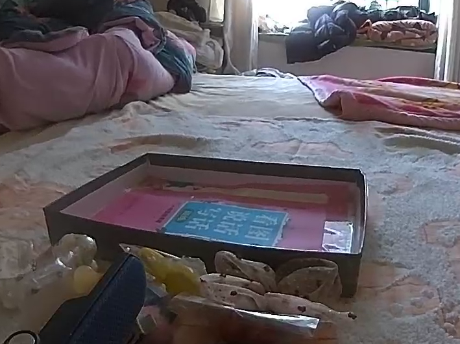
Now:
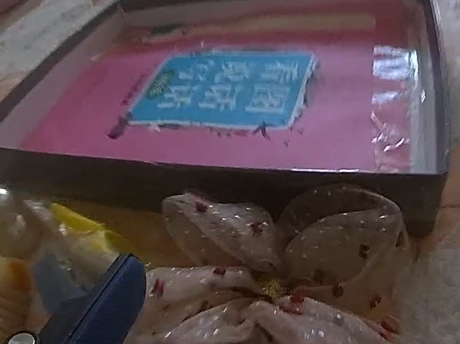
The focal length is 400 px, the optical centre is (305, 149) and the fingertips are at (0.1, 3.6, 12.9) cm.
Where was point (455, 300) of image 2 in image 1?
[367, 317]
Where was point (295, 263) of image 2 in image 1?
[283, 287]
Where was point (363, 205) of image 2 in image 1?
[319, 264]
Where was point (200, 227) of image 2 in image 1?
[236, 265]
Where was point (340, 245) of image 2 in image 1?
[306, 279]
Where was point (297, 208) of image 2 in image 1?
[283, 269]
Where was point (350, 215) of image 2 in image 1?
[312, 267]
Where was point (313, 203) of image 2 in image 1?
[293, 265]
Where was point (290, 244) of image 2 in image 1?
[281, 280]
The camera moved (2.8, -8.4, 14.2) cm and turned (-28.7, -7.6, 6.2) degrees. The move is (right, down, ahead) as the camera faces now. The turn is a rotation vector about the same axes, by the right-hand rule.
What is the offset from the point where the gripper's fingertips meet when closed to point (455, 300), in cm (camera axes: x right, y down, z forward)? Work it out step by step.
In image 1: (367, 317)
Lens distortion: noticeable, but triangulation still works here
Corrected for the turn = (367, 317) rotated by (28.7, 7.6, -6.2) degrees = (424, 99)
Disparity in y = 99 - 300 = -201 px
Pixels from centre = 99 - 149 = -50 px
Depth = (focal length × move down - pixels from centre × move ahead) / disparity = (400 × (-8.4) - (-50) × 14.2) / (-201) = (-3360 - (-710)) / (-201) = -2650 / (-201) = 13.2 cm
Right of the camera ≈ 5.5 cm
Down from the camera ≈ 5.6 cm
Offset = (right, down, depth) - fingertips = (5.5, 5.6, 13.2) - (0.1, 3.6, 12.9) = (5.4, 2.0, 0.3) cm
Between the fingers? no
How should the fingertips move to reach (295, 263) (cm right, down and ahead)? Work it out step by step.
In image 1: (283, 287)
Lens distortion: small
Corrected for the turn = (283, 287) rotated by (28.7, 7.6, -6.2) degrees = (341, 80)
Disparity in y = 80 - 263 = -183 px
Pixels from centre = 80 - 149 = -69 px
Depth = (focal length × move down - pixels from centre × move ahead) / disparity = (400 × (-8.4) - (-69) × 14.2) / (-183) = (-3360 - (-979.8)) / (-183) = -2380.2 / (-183) = 13.0 cm
Right of the camera = (x - centre x) × depth / focal length = (295 - 305) × 13.0 / 400 = -0.3 cm
Down from the camera = (y - centre y) × depth / focal length = (263 - 149) × 13.0 / 400 = 3.7 cm
Offset = (right, down, depth) - fingertips = (-0.3, 3.7, 13.0) - (0.1, 3.6, 12.9) = (-0.4, 0.1, 0.1) cm
Between the fingers? yes
